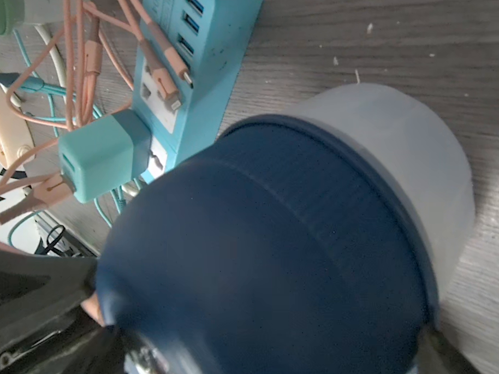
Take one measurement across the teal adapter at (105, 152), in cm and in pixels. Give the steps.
True size ~ 3.9 cm
Edge pixels: (91, 123), (121, 185)
Size in pixels = sqrt((121 - 91)**2 + (185 - 123)**2) = 69 px
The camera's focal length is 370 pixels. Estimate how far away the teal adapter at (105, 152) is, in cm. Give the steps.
Distance from the camera = focal length * true size / size in pixels = 370 * 3.9 / 69 = 20.9 cm
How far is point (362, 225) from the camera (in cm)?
8.9
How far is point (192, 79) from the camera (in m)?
0.183
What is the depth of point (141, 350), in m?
0.084
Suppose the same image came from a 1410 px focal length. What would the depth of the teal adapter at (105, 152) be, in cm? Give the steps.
Distance from the camera = focal length * true size / size in pixels = 1410 * 3.9 / 69 = 79.7 cm
